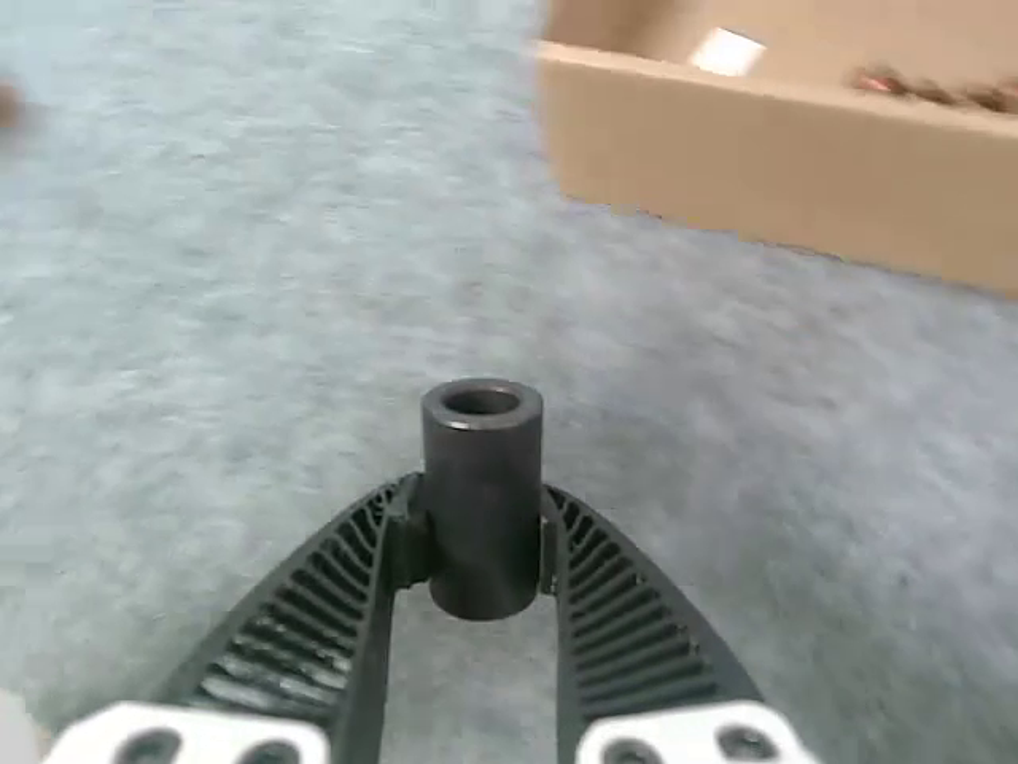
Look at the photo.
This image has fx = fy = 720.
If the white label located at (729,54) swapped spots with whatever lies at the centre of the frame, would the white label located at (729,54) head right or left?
Left

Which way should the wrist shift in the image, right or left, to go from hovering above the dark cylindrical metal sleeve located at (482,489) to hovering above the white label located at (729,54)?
Right

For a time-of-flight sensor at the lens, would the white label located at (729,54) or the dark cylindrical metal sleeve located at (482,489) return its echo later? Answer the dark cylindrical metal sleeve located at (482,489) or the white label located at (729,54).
The white label

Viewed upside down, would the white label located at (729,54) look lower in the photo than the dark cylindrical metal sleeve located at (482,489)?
Yes

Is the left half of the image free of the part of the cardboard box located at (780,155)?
Yes

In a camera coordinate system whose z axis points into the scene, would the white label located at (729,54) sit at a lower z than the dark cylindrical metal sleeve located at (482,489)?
No

